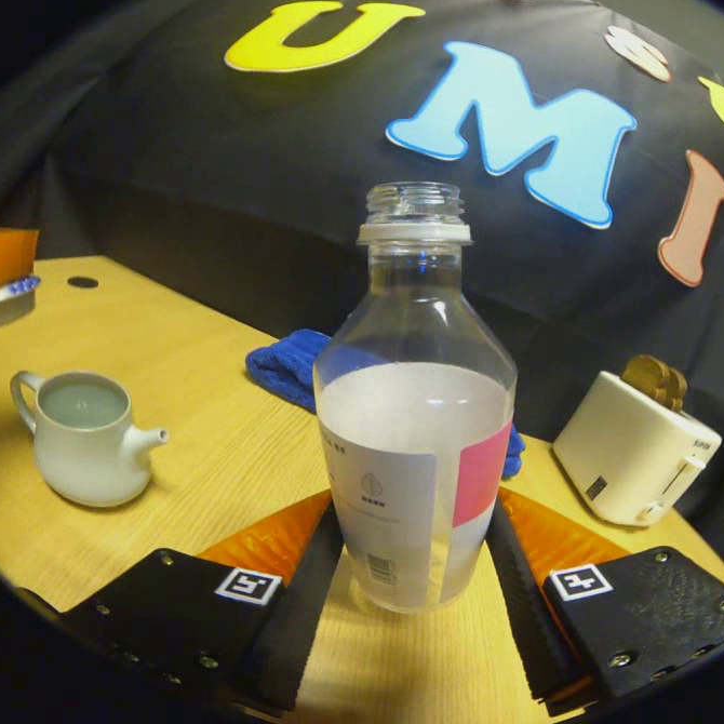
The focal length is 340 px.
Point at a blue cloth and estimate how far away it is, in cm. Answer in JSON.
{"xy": [276, 363], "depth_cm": 33.8}
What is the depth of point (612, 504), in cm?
28.5
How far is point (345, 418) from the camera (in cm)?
7.8
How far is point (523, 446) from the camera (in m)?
0.34
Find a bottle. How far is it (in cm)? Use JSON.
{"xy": [415, 374], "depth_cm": 7.7}
